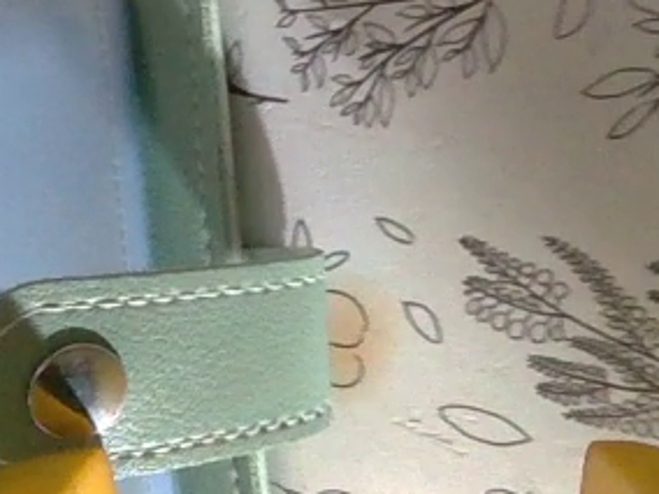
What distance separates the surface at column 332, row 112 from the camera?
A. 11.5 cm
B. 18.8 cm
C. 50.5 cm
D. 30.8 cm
A. 11.5 cm
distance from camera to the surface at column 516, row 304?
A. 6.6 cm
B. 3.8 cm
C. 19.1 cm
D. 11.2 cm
D. 11.2 cm
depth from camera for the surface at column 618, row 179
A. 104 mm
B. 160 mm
A. 104 mm
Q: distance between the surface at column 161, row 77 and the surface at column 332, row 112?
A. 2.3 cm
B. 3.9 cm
A. 2.3 cm
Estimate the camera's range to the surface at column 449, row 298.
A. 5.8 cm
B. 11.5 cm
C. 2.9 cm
B. 11.5 cm
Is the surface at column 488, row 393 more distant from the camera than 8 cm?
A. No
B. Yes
B. Yes
